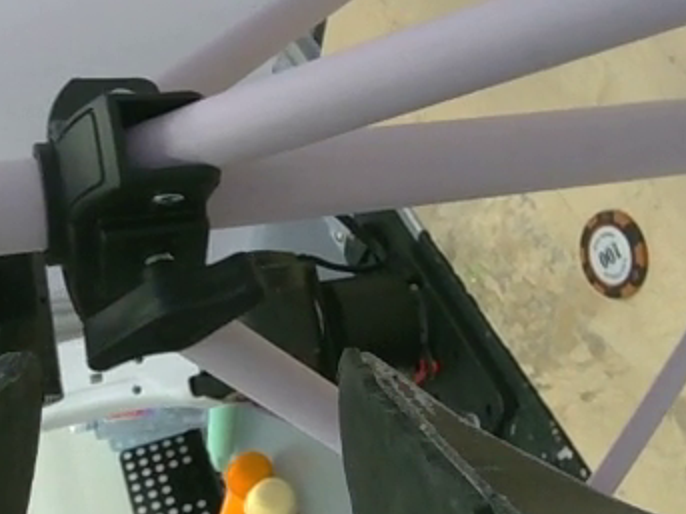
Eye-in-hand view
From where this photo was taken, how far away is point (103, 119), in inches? Roughly 5.9 in
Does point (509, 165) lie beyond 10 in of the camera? No
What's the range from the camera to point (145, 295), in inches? Roughly 6.2 in
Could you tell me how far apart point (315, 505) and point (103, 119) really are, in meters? Roughly 0.682 m
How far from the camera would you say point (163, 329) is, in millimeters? Roughly 157 mm
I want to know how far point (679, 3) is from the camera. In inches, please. Roughly 5.3 in
